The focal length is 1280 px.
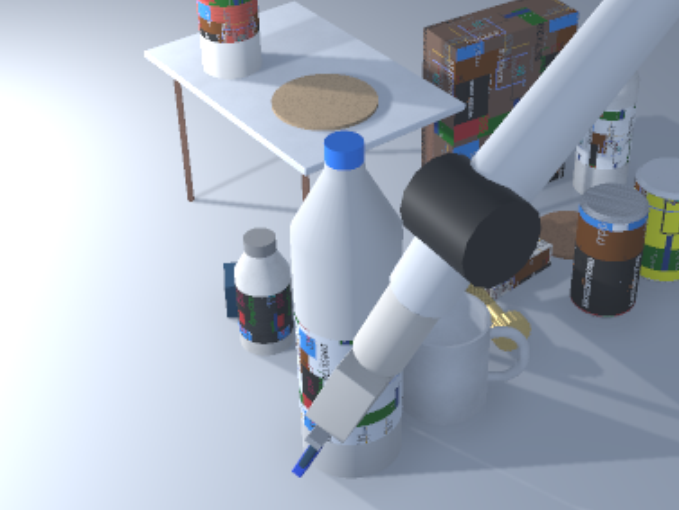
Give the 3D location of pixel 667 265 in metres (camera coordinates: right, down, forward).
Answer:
(0.333, 0.011, 1.285)

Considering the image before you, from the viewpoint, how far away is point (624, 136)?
4.530ft

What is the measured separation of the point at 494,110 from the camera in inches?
53.12

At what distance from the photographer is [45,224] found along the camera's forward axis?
4.638 ft

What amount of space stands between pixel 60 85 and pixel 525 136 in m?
1.006

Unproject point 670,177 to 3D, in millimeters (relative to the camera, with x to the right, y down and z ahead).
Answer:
(329, -77, 1260)

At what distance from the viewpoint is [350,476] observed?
1096mm

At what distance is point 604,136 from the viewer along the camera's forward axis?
1.377 meters

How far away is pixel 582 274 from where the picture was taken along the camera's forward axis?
1.240 m

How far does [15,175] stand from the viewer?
4.901 ft

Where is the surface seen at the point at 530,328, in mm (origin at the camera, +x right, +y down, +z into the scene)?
(183, 71, 1218)

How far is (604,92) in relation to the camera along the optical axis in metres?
0.808

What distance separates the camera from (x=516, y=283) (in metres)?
1.299
